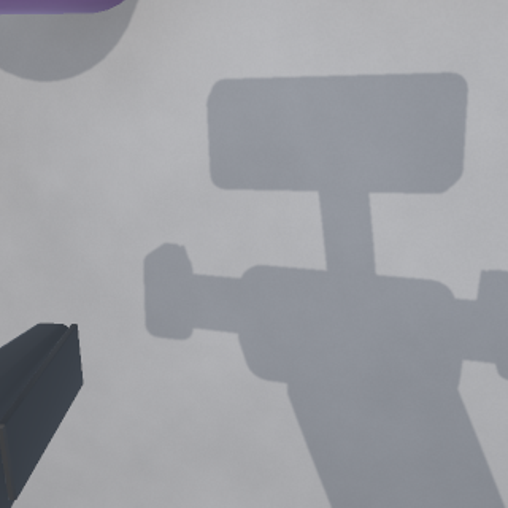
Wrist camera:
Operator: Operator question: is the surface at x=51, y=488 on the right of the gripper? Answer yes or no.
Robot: No.
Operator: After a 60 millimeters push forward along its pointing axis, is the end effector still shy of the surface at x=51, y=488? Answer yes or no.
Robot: Yes.
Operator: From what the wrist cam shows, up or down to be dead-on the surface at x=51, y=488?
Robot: Down.
